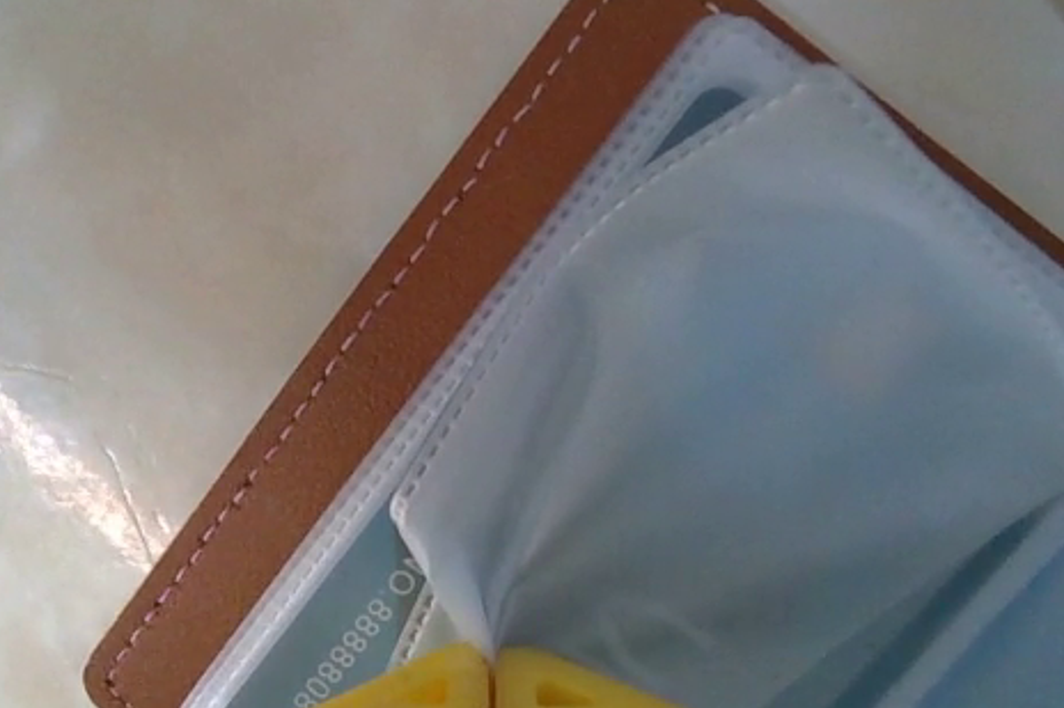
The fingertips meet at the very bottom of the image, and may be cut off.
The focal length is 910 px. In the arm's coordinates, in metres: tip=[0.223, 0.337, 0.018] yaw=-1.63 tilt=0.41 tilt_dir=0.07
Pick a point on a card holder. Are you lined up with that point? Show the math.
Card holder: at (413, 282)
Spot straight below the gripper: (492, 661)
Offset right in the image ≈ -0.009 m
Offset up in the image ≈ 0.044 m
Image right, in the arm's axes = (cos(yaw), sin(yaw)) = (cos(-1.63), sin(-1.63)) = (-0.059, -0.998)
Image up, in the arm's axes = (-sin(yaw), cos(yaw)) = (0.998, -0.059)
Move = offset right × image right + offset up × image up = -0.009 × (-0.059, -0.998) + 0.044 × (0.998, -0.059) = (0.044, 0.006) m
New position = tip + move = (0.223, 0.337) + (0.044, 0.006) = (0.267, 0.343) m
Length of the move = √(0.044² + 0.006²) = 0.044 m
Lined up (within 0.02 m)? 0.044 ≥ 0.02, so no
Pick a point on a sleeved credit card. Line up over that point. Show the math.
Sleeved credit card: at (310, 663)
Spot straight below the gripper: (492, 661)
Offset right in the image ≈ -0.020 m
Offset up in the image ≈ 0.001 m
Image right, in the arm's axes = (cos(yaw), sin(yaw)) = (cos(-1.63), sin(-1.63)) = (-0.059, -0.998)
Image up, in the arm's axes = (-sin(yaw), cos(yaw)) = (0.998, -0.059)
Move = offset right × image right + offset up × image up = -0.020 × (-0.059, -0.998) + 0.001 × (0.998, -0.059) = (0.002, 0.020) m
New position = tip + move = (0.223, 0.337) + (0.002, 0.020) = (0.225, 0.357) m
Length of the move = √(0.002² + 0.020²) = 0.02010 m
Already lined up (within 0.02 m)? 0.02010 ≥ 0.02, so no
